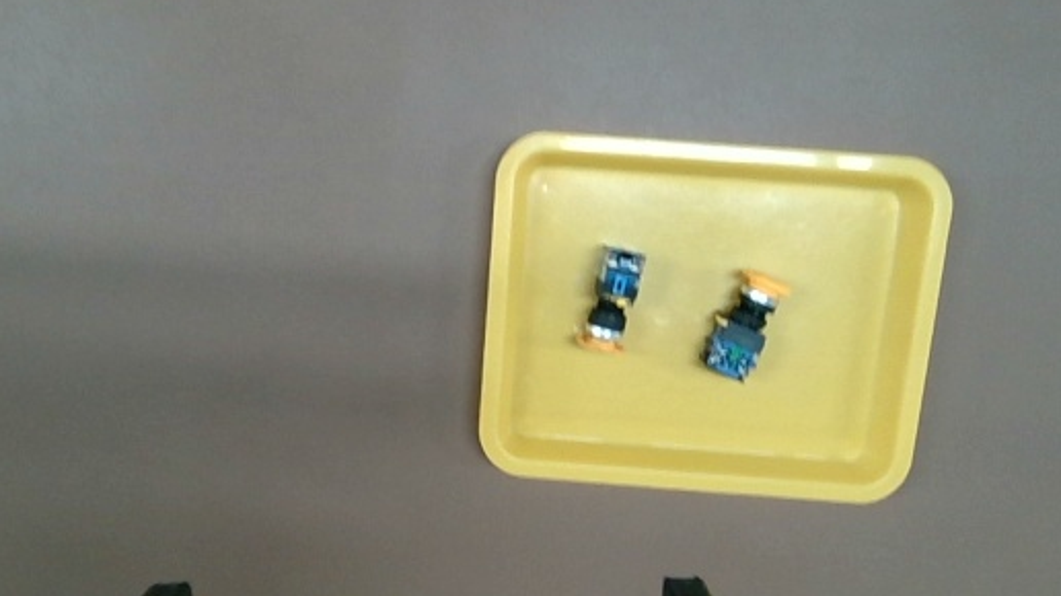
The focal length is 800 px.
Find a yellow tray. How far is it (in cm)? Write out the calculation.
Pixel: (850, 229)
Endpoints: (487, 300), (930, 333)
Apparent size = √((930 - 487)² + (333 - 300)²) = 444 px
Physical size ≈ 33.5 cm
Depth = focal length × physical size / apparent size = 800 × 33.5 / 444 = 60.4 cm
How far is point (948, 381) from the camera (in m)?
0.62
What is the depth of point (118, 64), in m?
0.62
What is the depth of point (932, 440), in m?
0.63
